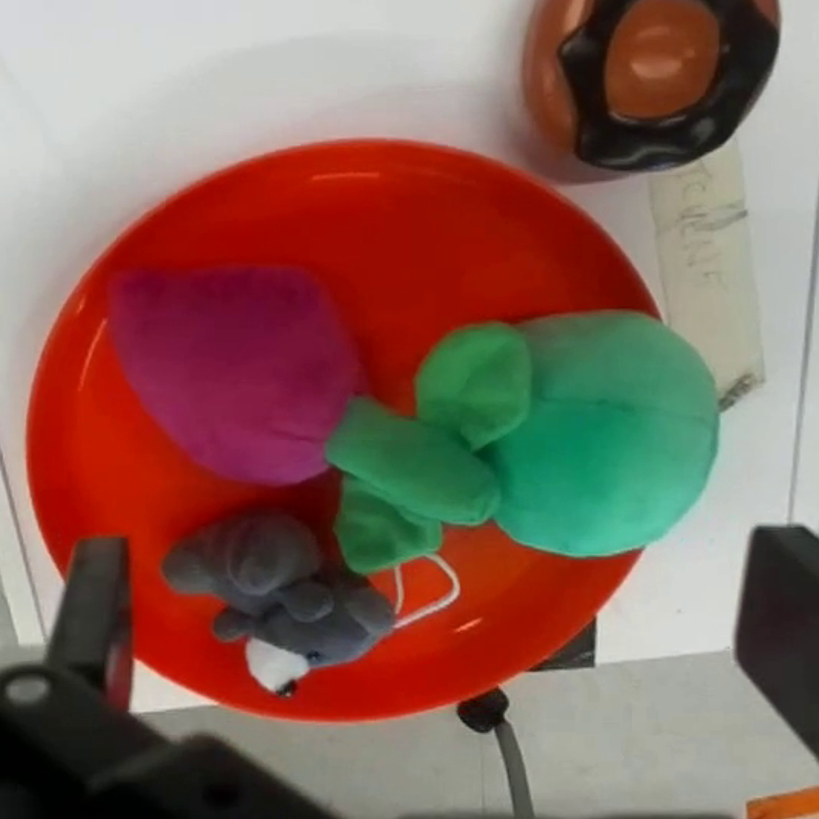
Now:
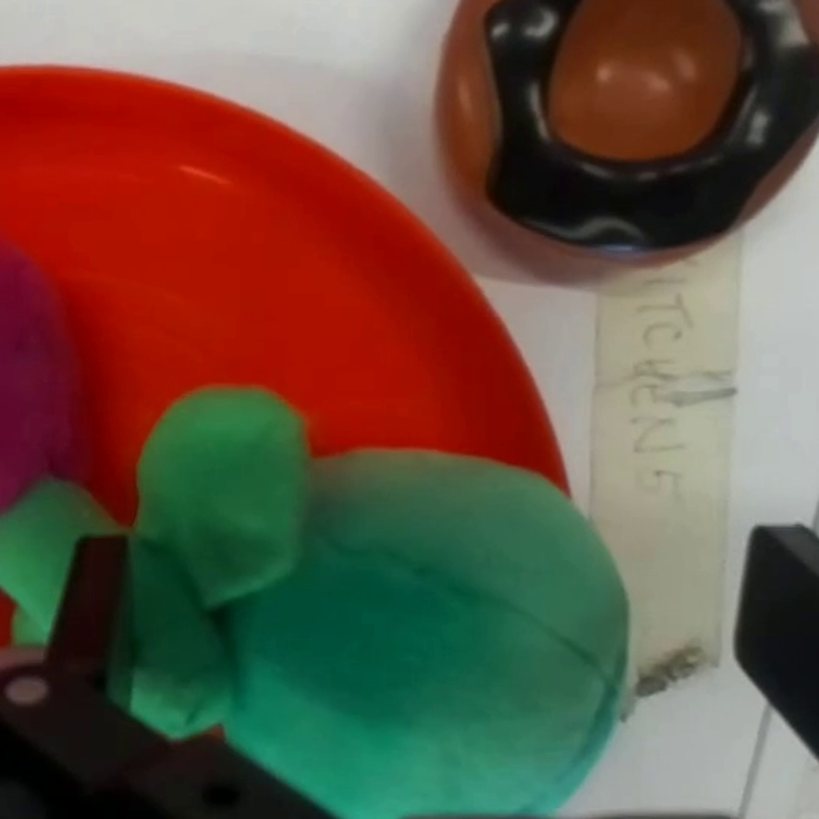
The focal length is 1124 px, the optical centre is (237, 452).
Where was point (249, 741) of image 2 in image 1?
[514, 516]
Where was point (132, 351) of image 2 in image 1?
[354, 294]
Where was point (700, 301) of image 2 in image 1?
[714, 162]
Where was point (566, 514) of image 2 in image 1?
[668, 339]
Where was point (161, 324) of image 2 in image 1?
[370, 272]
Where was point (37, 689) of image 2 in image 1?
on the gripper
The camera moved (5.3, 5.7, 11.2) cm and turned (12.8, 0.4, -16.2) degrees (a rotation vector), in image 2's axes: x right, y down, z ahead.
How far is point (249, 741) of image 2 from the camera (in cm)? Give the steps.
Match in image 1: (514, 516)
Lens distortion: small
Without the rotation = (514, 516) rotated by (-12.8, -0.4, 16.2) degrees = (452, 851)
Parallax in x = 452 - 249 = 203 px
Pixels from centre = 452 - 237 = 215 px
Depth = (focal length × move right - pixels from centre × move ahead) / parallax = (1124 × 5.3 - 215 × 11.2) / 203 = (5957.2 - 2408) / 203 = 3549.2 / 203 = 17.5 cm
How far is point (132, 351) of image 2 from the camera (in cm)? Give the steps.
Match in image 1: (354, 294)
Lens distortion: small
Without the rotation = (354, 294) rotated by (-12.8, -0.4, 16.2) degrees = (350, 581)
Parallax in y = 581 - 351 = 230 px
Pixels from centre = 581 - 452 = 129 px
Depth = (focal length × move down - pixels from centre × move ahead) / parallax = (1124 × 5.7 - 129 × 11.2) / 230 = (6406.8 - 1444.8) / 230 = 4962 / 230 = 21.6 cm
